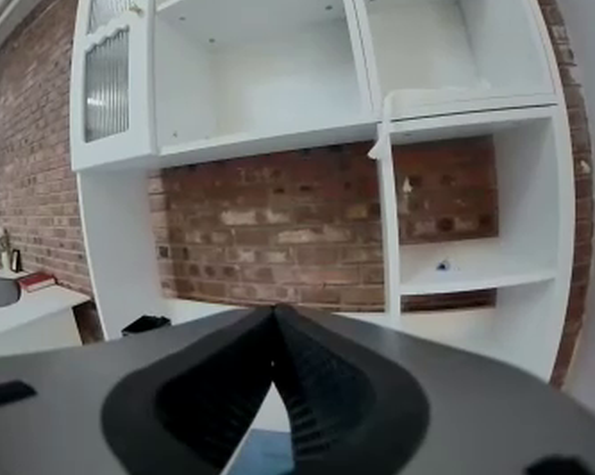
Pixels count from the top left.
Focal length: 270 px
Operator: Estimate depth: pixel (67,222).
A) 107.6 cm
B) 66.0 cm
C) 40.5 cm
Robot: A
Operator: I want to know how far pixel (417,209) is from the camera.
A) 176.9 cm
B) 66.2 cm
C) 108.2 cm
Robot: B
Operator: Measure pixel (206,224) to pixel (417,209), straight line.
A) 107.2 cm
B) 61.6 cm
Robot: B
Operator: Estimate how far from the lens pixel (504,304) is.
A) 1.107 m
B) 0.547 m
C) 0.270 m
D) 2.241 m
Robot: B
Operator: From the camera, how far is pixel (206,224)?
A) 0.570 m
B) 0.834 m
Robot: B
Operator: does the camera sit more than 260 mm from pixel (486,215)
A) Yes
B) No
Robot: A
